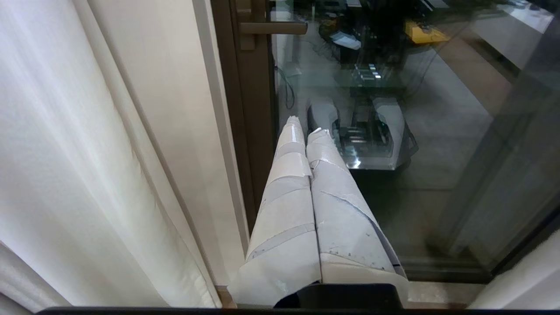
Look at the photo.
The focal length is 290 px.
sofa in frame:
no
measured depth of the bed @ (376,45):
bed not found
measured depth of pixel (280,24):
51.4 cm
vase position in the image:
vase not visible
nearer to lens (pixel (162,153) / pixel (398,243)):
pixel (162,153)
balcony door position in the image:
(244,109)
